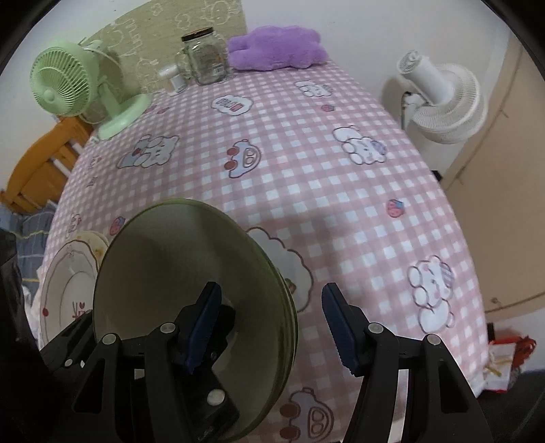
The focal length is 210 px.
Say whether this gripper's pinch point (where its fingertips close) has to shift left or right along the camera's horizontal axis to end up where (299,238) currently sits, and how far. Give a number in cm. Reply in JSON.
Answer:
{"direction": "right", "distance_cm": 2.6}

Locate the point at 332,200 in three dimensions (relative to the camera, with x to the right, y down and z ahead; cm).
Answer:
(6.5, -3.5, 21.2)

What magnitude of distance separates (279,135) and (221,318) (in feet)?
0.792

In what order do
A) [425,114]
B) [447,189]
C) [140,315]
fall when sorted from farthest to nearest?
[447,189], [425,114], [140,315]

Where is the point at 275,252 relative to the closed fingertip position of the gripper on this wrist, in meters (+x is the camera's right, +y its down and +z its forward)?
(0.003, -0.019, 0.066)

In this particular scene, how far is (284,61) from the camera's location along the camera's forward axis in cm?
35.0

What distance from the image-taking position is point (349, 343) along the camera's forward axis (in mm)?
72

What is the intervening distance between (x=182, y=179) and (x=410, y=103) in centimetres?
59.7

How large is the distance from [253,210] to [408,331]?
0.197 metres

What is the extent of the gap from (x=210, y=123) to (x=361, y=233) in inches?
10.95

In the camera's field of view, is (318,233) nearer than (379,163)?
Yes

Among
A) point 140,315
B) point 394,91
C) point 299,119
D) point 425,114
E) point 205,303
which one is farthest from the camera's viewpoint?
point 394,91

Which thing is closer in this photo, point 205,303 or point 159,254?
point 205,303

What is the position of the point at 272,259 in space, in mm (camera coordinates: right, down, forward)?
(1, 23, 193)

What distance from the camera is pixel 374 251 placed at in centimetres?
18.5

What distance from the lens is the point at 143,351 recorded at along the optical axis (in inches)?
2.44

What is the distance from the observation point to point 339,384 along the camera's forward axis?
5.43 inches

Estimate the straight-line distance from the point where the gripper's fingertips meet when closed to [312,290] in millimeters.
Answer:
61

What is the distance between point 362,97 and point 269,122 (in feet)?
0.621

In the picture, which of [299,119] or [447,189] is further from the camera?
[447,189]

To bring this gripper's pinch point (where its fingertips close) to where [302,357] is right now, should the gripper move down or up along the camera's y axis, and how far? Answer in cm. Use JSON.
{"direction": "down", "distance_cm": 6.7}

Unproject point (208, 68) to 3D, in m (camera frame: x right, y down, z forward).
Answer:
(-0.135, -0.359, 0.335)

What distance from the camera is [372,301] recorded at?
0.544ft

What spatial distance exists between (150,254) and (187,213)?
0.044 metres

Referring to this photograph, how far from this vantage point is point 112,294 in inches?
4.11

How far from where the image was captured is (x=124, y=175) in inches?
10.84

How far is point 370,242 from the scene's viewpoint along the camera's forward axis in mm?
189
